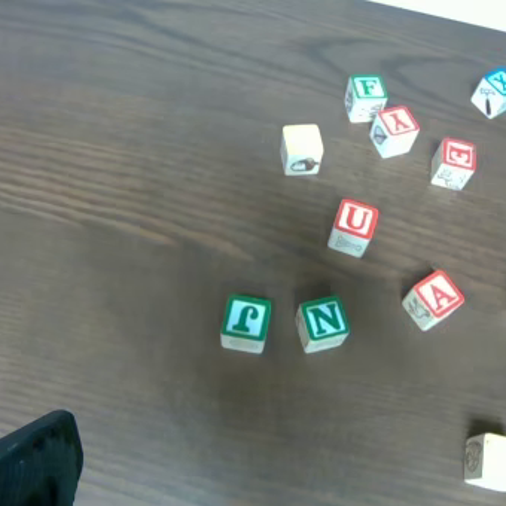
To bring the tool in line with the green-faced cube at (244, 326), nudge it left.
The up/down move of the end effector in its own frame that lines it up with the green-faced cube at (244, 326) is 10.7cm down.
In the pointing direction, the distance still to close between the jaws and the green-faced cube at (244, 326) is 20.6cm.
